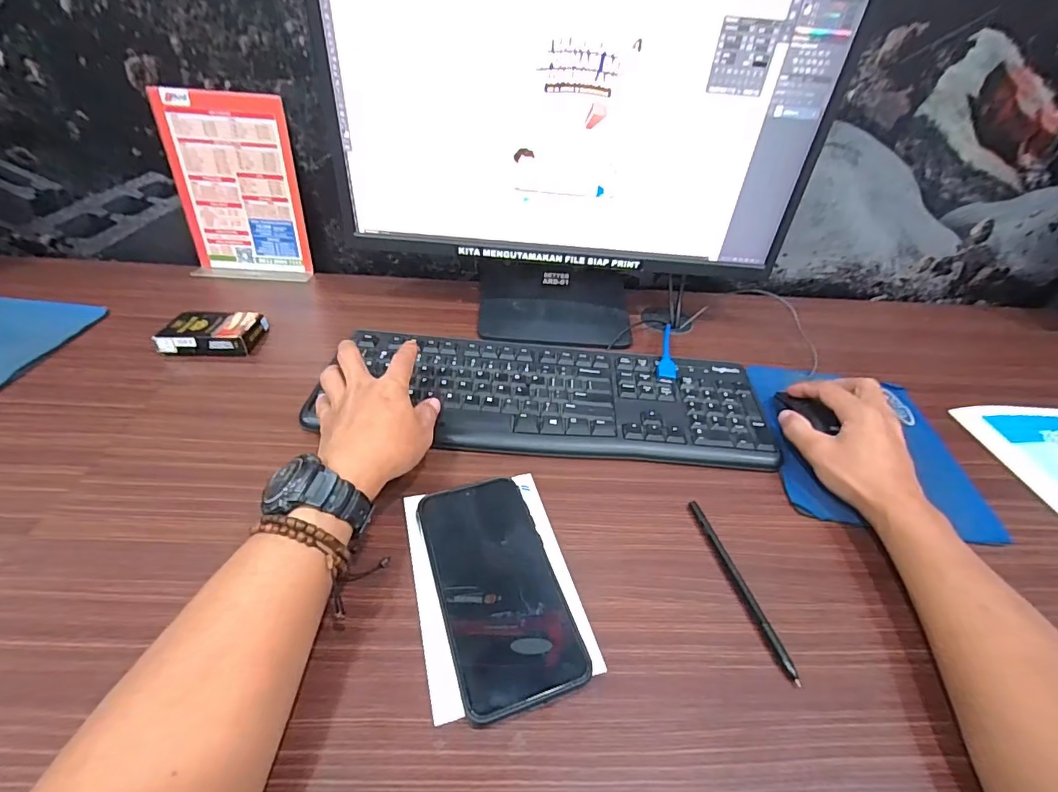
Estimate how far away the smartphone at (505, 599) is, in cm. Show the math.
Opposite edges: (475, 483), (523, 711)
True size across the view ≈ 16.1 cm
Size in the image = √((523 − 475)² + (711 − 483)²) = 233 px
Focal length ≈ 480 px
Depth = focal length × true size ÷ size in the image = 480 × 16.1 ÷ 233 = 33.2 cm
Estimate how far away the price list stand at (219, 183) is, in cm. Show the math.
Opposite edges: (213, 91), (248, 279)
True size across the view ≈ 24.4 cm
Size in the image = √((248 − 213)² + (279 − 91)²) = 191 px
Depth = focal length × true size ÷ size in the image = 480 × 24.4 ÷ 191 = 61.3 cm
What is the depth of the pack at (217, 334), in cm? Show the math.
Opposite edges: (155, 334), (266, 334)
True size across the view ≈ 12.3 cm
Size in the image = 266 − 155 = 111 px
Depth = focal length × true size ÷ size in the image = 480 × 12.3 ÷ 111 = 53.2 cm
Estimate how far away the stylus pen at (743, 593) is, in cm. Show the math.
Opposite edges: (690, 501), (798, 686)
True size across the view ≈ 15.7 cm
Size in the image = √((798 − 690)² + (686 − 501)²) = 214 px
Depth = focal length × true size ÷ size in the image = 480 × 15.7 ÷ 214 = 35.2 cm
